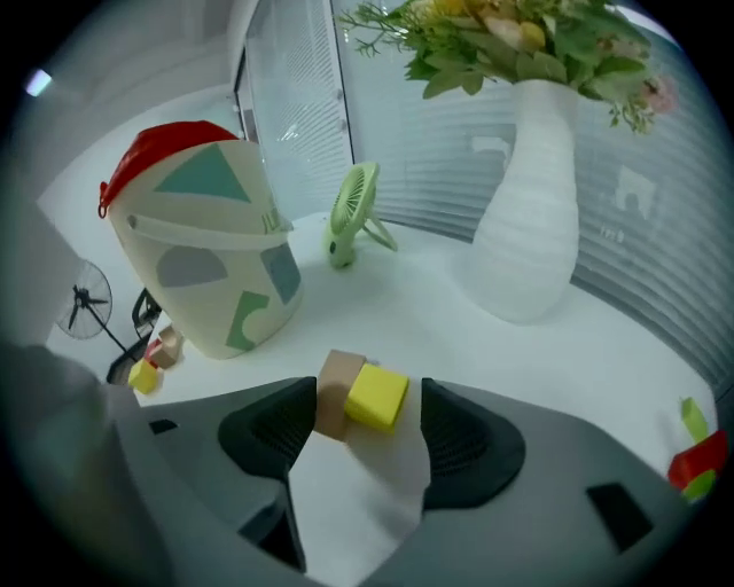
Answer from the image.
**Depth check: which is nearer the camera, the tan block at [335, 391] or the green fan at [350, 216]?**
the tan block

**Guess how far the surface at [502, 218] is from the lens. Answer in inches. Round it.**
roughly 5 in

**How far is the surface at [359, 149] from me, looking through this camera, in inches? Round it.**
roughly 16 in

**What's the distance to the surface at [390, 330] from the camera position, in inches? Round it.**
roughly 7 in

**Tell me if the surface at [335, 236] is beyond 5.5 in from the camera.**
yes

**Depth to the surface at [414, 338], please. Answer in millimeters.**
roughly 156 mm

